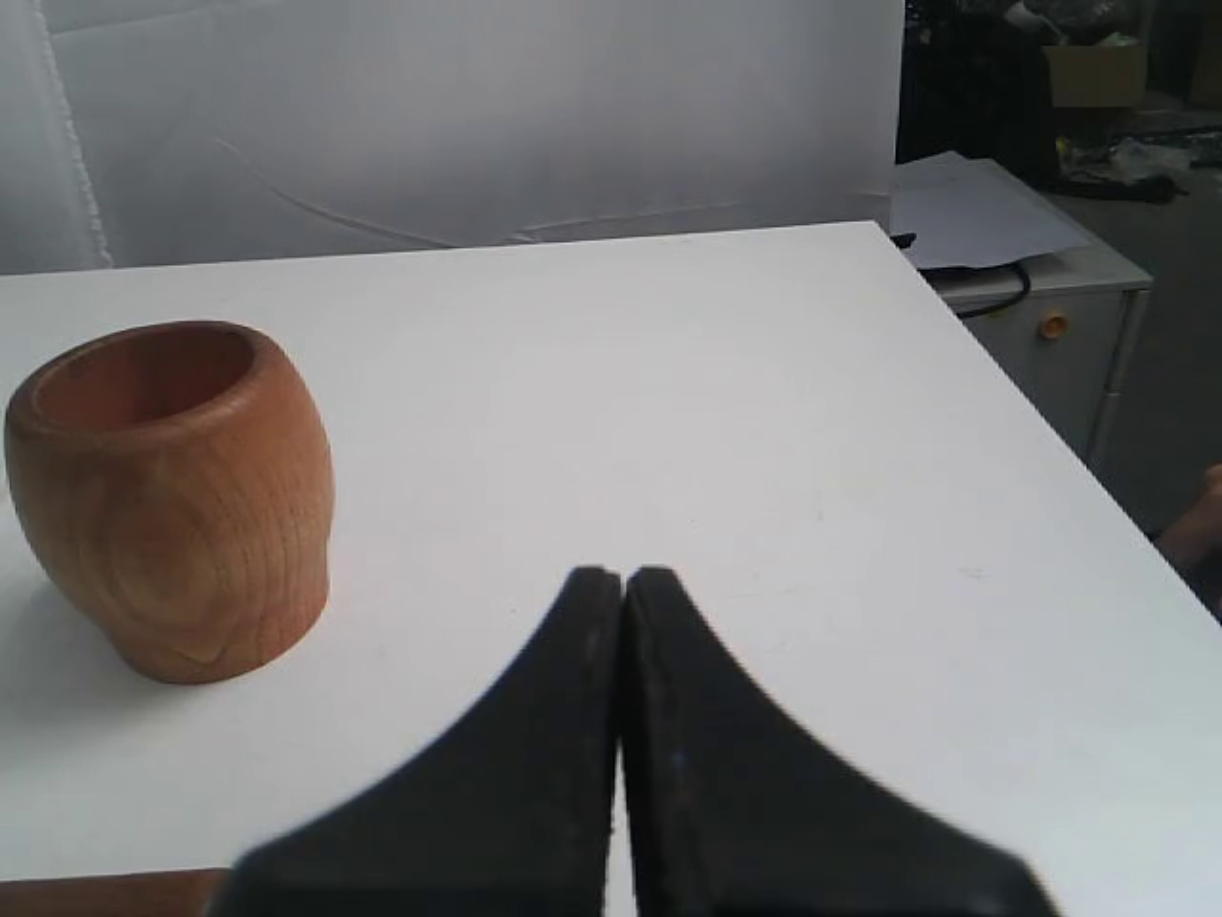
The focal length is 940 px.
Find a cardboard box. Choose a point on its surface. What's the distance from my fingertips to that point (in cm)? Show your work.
Where the fingertips would meet: at (621, 683), depth ≈ 12.0 cm
Cardboard box: at (1093, 77), depth ≈ 104.1 cm
Forward = object depth - fingertip depth = 104.1 - 12.0 = 92.1 cm
Right of the fingertips ≈ 52.8 cm
Down from the fingertips ≈ -40.8 cm
Distance = sqrt(forward^2 + right^2 + down^2) = sqrt(92.1^2 + 52.8^2 + (-40.8)^2) = 113.7 cm
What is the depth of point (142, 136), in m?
0.73
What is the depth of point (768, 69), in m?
0.73
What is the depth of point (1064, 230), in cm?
74.4
